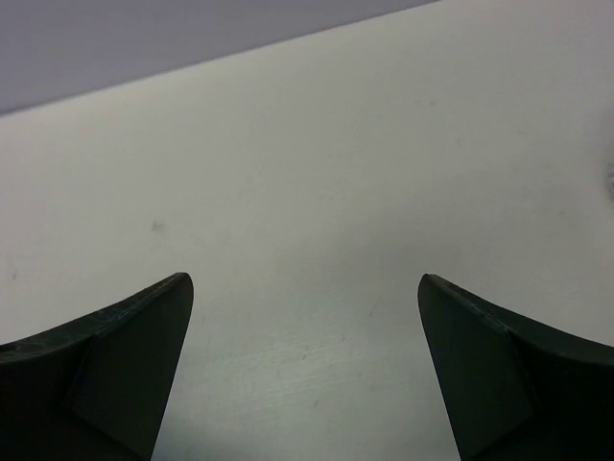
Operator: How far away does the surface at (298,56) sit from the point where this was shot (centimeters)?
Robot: around 53 centimeters
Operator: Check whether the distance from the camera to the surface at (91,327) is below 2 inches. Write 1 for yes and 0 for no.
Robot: 0
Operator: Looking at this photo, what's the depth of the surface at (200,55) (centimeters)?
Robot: around 55 centimeters
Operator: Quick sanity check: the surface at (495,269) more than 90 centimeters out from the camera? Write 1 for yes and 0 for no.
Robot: 0
